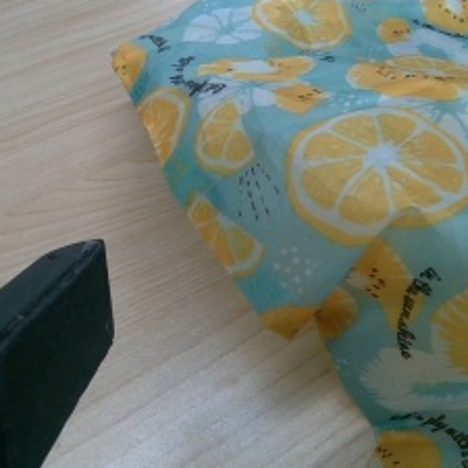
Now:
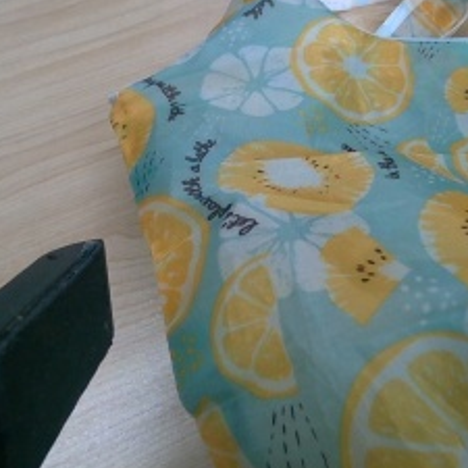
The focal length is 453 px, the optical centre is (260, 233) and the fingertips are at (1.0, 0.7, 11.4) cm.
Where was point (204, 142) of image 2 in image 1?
[186, 57]
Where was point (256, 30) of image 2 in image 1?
out of view
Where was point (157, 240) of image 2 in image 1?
[152, 122]
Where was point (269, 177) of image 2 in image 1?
[236, 70]
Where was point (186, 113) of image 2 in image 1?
[171, 47]
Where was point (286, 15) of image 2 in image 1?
out of view
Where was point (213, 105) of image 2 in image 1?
[192, 41]
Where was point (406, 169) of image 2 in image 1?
[341, 59]
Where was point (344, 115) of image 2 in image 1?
[296, 44]
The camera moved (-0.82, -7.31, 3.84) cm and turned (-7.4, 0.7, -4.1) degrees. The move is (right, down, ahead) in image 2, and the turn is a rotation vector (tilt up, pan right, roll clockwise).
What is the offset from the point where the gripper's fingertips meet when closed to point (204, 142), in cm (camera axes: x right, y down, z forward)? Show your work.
Same point in image 1: (186, 57)
Lens distortion: small
Without the rotation = (186, 57) rotated by (7.4, -0.7, 4.1) degrees = (191, -20)
Disparity in y = -20 - 142 = -162 px
Pixels from centre = -20 - 233 = -253 px
Depth = (focal length * move down - pixels from centre * move ahead) / disparity = (453 * (-7.31) - (-253) * 3.84) / (-162) = (-3311.43 - (-971.52)) / (-162) = -2339.91 / (-162) = 14.4 cm
Right of the camera = (x - centre x) * depth / focal length = (204 - 260) * 14.4 / 453 = -1.8 cm
Down from the camera = (y - centre y) * depth / focal length = (142 - 233) * 14.4 / 453 = -2.9 cm
Offset = (right, down, depth) - fingertips = (-1.8, -2.9, 14.4) - (1.0, 0.7, 11.4) = (-2.8, -3.6, 3.0) cm
If I closed now, would that point be between the fingertips? no
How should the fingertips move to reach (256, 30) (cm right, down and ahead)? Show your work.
Same point in image 1: out of view, so can't triangulate
Estimated depth ~ 17.5 cm
Right of the camera = (x - centre x) * depth / focal length = (256 - 260) * 17.5 / 453 = -0.2 cm
Down from the camera = (y - centre y) * depth / focal length = (30 - 233) * 17.5 / 453 = -7.8 cm
Offset = (right, down, depth) - fingertips = (-0.2, -7.8, 17.5) - (1.0, 0.7, 11.4) = (-1.2, -8.5, 6.1) cm
If I closed now, would that point be between the fingertips? no
